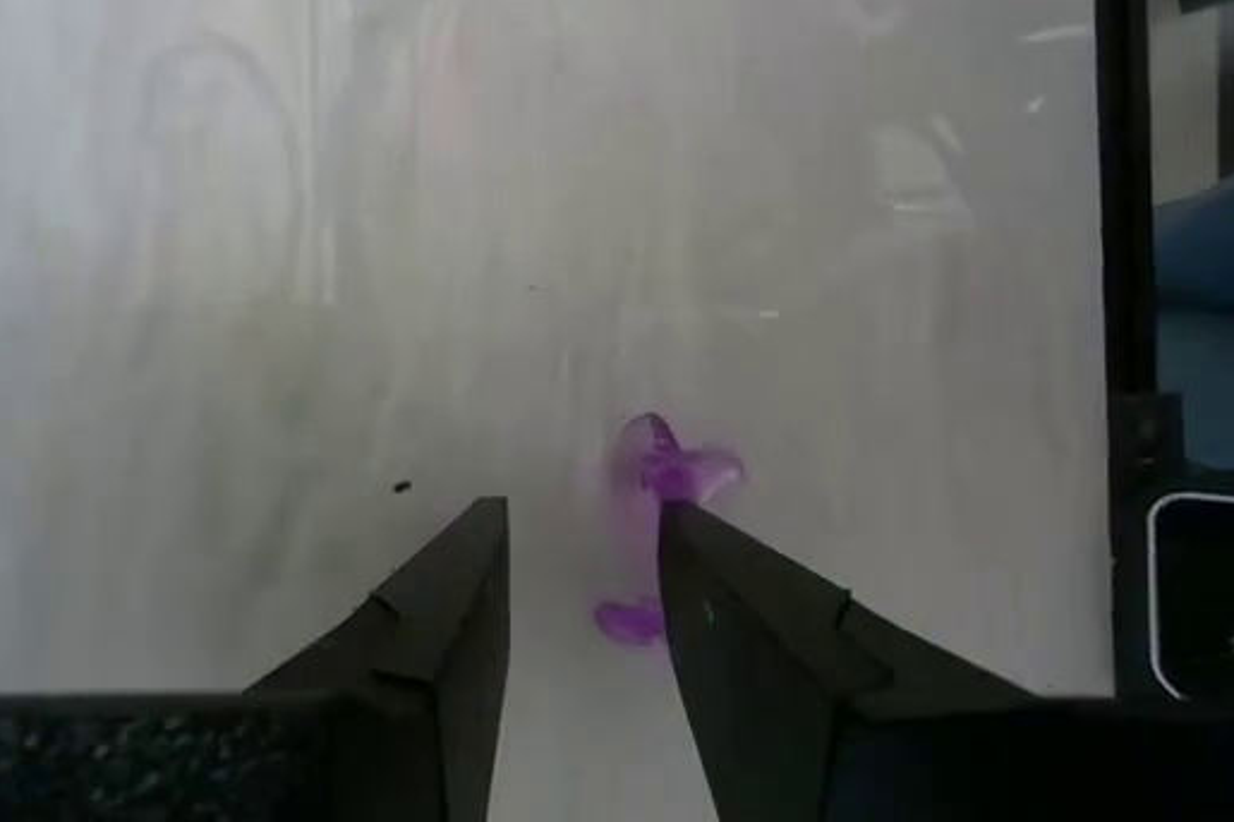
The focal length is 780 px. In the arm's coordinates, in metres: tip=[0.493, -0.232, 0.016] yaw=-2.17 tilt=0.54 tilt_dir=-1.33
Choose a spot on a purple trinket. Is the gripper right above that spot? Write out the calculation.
Purple trinket: pixel (655, 478)
Going straight down, the gripper lands at: (560, 526)
Error right in the picture: about 0.016 m
Error up in the picture: about 0.007 m
Picture right, in the arm's axes = (cos(yaw), sin(yaw)) = (cos(-2.17), sin(-2.17)) = (-0.564, -0.826)
Picture up, in the arm's axes = (-sin(yaw), cos(yaw)) = (0.826, -0.564)
Move = error right * picture right + error up * picture up = 0.016 * (-0.564, -0.826) + 0.007 * (0.826, -0.564) = (-0.003, -0.017) m
Target = tip + move = (0.493, -0.232) + (-0.003, -0.017) = (0.490, -0.249) m
Length of the move = sqrt((-0.003)^2 + (-0.017)^2) = 0.017 m
Lined up (within 0.02 m)? 0.017 < 0.02, so yes
